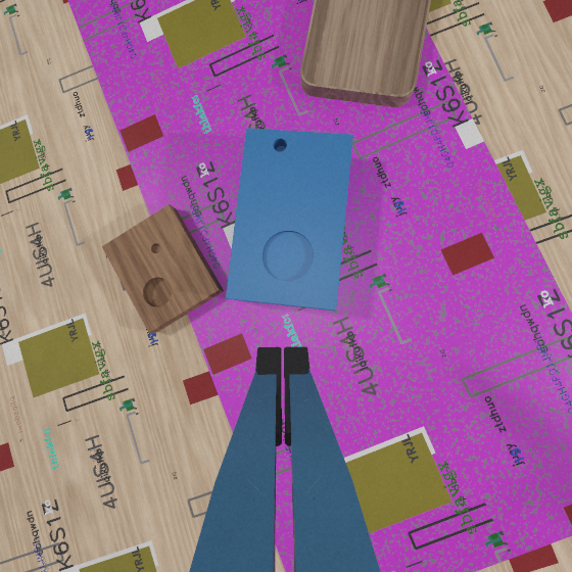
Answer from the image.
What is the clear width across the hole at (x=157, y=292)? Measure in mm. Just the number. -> 26
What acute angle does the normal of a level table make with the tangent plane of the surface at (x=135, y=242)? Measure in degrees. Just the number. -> 90
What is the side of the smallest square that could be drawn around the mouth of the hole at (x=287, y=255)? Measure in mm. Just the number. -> 39
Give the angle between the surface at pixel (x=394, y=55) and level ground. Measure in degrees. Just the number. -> 0
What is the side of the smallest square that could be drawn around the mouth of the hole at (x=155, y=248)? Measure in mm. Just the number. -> 9
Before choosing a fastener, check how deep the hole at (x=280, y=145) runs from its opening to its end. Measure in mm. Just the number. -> 12
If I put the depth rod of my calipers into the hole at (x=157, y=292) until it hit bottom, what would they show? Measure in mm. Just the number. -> 8
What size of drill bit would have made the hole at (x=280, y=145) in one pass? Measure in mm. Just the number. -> 11
